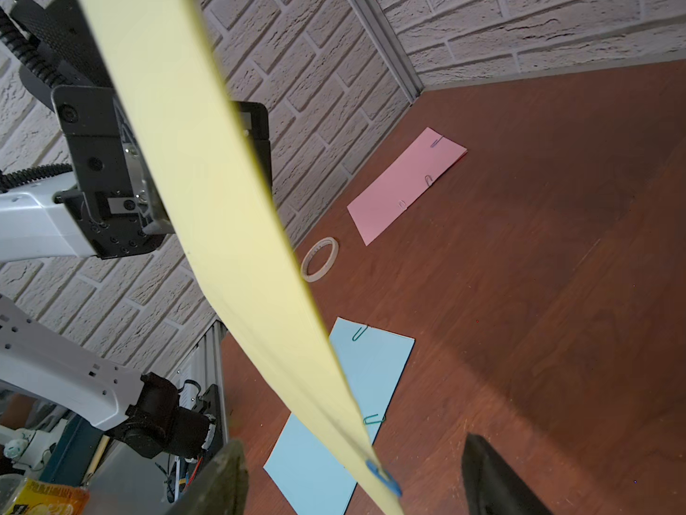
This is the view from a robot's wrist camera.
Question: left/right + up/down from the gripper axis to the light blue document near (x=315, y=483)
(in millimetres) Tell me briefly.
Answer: You'd move 48 millimetres left and 257 millimetres down.

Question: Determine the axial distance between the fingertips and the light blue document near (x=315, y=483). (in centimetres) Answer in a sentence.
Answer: Measured along the approach axis, the fingertips are short of the light blue document near (x=315, y=483) by 15 centimetres.

